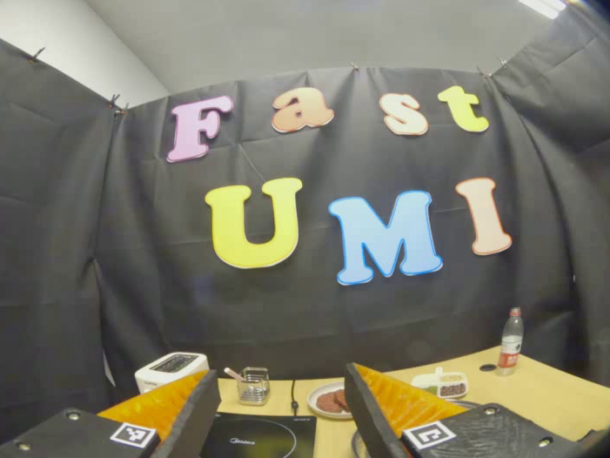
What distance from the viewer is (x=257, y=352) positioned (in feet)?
2.872

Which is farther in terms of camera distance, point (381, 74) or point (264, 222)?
point (381, 74)

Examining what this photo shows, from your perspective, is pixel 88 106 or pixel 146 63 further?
pixel 146 63

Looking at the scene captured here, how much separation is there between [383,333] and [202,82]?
123.73 inches

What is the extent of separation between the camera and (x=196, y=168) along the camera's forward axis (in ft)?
3.424

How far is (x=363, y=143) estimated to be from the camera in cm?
105.2

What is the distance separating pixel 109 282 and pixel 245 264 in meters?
0.588

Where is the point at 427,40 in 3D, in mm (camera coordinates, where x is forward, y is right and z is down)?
(1822, 1182, -1966)

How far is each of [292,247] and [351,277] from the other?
0.757ft

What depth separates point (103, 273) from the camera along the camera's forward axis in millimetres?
906

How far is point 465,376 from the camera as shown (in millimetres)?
631

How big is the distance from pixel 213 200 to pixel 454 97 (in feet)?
4.186

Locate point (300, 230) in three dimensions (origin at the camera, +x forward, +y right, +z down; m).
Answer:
(0.966, -0.015, 0.005)

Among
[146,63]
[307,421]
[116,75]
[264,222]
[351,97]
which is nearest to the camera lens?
[307,421]

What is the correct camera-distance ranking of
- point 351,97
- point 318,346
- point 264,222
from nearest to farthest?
point 318,346, point 264,222, point 351,97

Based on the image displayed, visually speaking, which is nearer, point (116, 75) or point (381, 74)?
point (381, 74)

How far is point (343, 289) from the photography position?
3.004 ft

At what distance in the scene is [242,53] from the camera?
2.215 m

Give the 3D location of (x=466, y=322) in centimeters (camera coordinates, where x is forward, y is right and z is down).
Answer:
(84.6, 60.1, 38.2)

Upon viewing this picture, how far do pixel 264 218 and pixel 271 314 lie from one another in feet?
1.253

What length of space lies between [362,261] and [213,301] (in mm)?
542

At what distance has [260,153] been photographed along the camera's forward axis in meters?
1.055

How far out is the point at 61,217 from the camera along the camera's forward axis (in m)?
0.770
